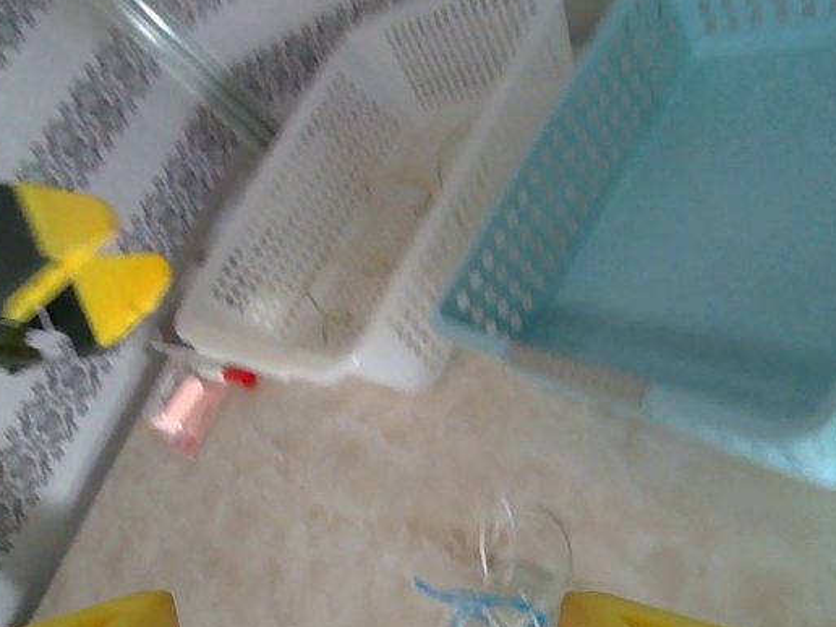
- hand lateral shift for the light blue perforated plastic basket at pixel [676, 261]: Right: 18.6 centimeters.
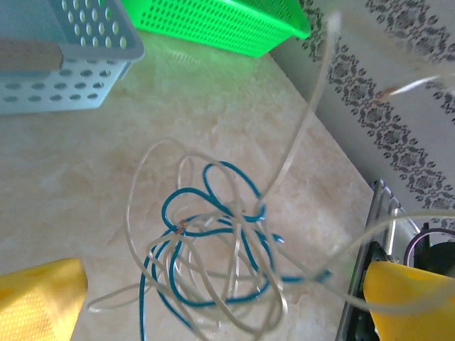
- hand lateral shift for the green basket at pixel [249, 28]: Right: 3.4 centimeters.
